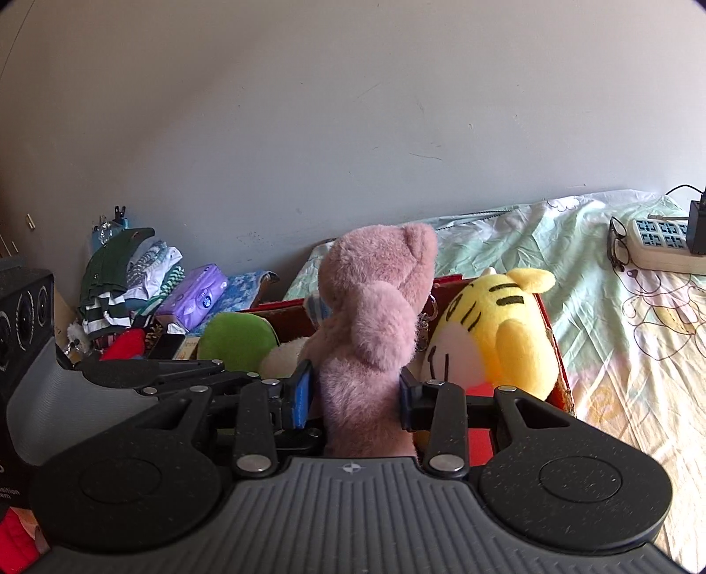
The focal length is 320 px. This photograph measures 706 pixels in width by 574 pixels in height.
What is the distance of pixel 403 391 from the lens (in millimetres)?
102

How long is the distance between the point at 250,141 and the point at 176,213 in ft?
1.02

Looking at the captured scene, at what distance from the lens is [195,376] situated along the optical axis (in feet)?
0.51

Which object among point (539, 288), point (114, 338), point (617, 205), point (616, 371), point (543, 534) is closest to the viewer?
point (543, 534)

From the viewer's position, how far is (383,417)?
0.10 meters

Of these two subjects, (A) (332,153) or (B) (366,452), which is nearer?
(B) (366,452)

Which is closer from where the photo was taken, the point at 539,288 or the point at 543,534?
the point at 543,534

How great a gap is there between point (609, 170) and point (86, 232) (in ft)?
5.01

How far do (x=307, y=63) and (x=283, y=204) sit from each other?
0.30 metres

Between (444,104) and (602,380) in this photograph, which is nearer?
(602,380)

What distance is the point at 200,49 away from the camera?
48.5cm

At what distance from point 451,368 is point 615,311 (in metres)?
0.27

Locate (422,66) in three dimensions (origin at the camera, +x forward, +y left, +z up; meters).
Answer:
(0.449, -0.114, 0.364)

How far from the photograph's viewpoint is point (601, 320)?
298 mm

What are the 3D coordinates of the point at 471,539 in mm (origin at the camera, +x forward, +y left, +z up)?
(37, -18, -39)

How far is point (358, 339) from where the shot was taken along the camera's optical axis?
10.8cm

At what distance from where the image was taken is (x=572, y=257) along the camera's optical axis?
1.291ft

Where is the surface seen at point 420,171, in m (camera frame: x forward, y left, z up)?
(0.565, -0.122, 0.209)

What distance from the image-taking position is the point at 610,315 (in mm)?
296

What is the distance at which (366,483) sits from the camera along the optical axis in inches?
2.00

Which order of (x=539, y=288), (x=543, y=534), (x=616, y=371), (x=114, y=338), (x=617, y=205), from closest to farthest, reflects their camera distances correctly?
(x=543, y=534), (x=539, y=288), (x=616, y=371), (x=617, y=205), (x=114, y=338)

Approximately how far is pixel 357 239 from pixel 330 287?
0.02 meters

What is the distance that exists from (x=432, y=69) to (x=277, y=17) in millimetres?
294
